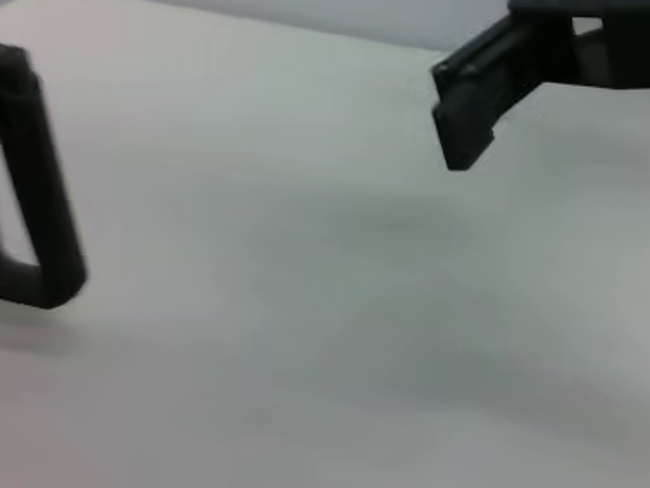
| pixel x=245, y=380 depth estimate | 38.1 centimeters. |
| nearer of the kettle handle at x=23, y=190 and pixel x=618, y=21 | Pixel x=618, y=21. |
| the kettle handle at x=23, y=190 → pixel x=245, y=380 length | 10.2 centimeters. |
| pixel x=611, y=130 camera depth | 65.0 centimeters. |
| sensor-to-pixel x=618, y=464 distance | 35.9 centimeters. |
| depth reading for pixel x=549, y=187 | 56.4 centimeters. |
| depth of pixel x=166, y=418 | 35.7 centimeters. |
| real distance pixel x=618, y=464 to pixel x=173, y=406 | 15.3 centimeters. |
